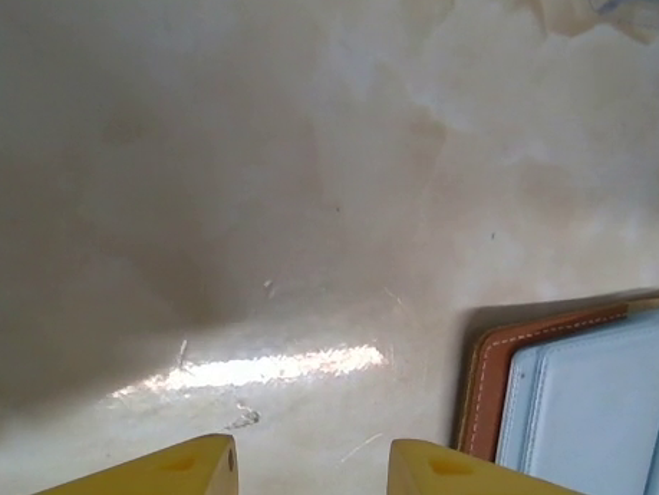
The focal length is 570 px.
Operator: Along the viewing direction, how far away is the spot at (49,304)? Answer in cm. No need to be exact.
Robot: approximately 10 cm
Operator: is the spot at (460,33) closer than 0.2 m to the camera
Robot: yes
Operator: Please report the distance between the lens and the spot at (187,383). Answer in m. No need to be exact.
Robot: approximately 0.11 m
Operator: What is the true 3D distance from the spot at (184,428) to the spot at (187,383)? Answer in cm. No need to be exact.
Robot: approximately 1 cm
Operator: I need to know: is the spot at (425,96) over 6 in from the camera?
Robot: no
